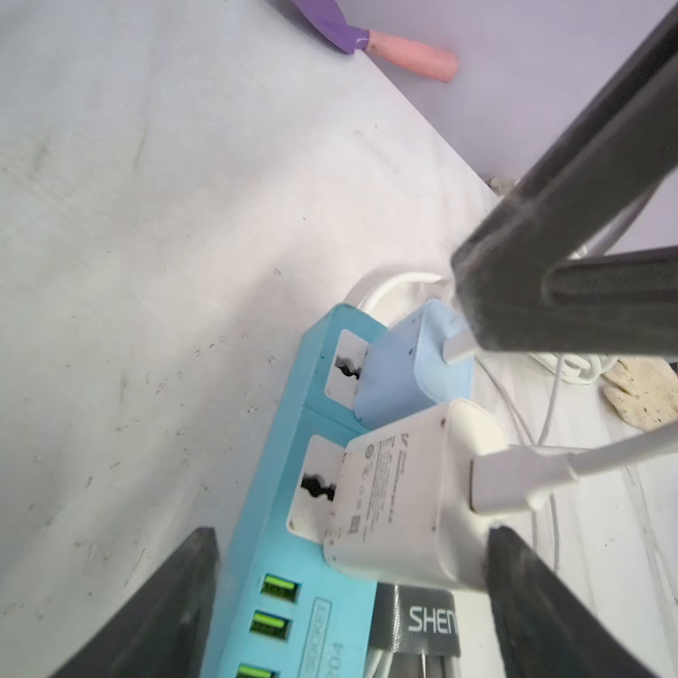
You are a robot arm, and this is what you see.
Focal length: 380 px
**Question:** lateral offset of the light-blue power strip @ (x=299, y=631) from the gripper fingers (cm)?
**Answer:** Left: 2 cm

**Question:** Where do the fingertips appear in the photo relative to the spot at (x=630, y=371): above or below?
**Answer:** Below

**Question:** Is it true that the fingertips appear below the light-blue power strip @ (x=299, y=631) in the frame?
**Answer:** Nope

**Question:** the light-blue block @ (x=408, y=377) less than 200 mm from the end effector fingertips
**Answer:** Yep

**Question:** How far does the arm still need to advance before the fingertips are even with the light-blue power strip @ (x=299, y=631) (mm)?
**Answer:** 7 mm

